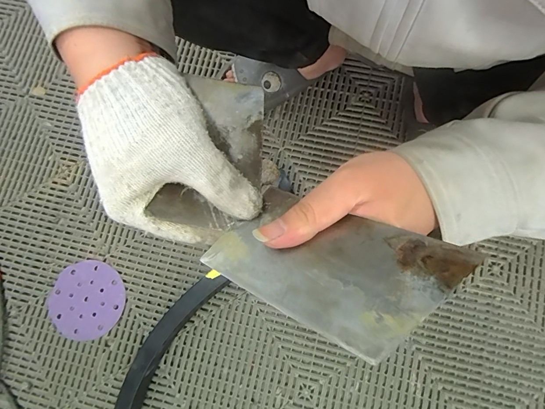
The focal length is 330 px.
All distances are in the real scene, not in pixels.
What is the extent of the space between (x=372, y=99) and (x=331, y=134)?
0.11m

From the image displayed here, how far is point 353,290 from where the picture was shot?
0.17 m

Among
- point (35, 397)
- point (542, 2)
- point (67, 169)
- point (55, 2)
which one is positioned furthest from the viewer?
point (67, 169)

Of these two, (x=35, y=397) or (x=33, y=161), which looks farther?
(x=33, y=161)

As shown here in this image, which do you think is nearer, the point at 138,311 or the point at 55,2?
the point at 55,2

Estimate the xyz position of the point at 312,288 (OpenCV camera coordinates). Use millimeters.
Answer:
(21, 45, 176)

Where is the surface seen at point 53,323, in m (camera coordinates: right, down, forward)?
(-0.399, 0.216, 0.600)

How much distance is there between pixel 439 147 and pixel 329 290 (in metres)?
0.12

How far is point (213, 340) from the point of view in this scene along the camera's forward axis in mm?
590

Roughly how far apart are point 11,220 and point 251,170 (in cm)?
63.5

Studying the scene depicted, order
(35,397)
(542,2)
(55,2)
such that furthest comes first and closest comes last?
(35,397)
(55,2)
(542,2)

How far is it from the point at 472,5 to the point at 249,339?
1.831ft

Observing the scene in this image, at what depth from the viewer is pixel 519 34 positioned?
0.19 m

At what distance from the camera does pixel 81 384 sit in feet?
1.89

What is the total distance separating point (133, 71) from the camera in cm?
18.5

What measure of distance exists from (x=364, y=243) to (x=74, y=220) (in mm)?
636

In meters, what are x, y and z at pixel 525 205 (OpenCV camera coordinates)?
(0.154, 0.001, 0.201)

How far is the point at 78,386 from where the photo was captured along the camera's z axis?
576 millimetres

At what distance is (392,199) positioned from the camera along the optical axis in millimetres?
193

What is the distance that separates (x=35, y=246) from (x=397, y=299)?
703 mm

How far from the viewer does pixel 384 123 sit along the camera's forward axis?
0.64m

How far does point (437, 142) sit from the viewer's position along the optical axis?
214 mm

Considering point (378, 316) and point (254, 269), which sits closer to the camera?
point (378, 316)
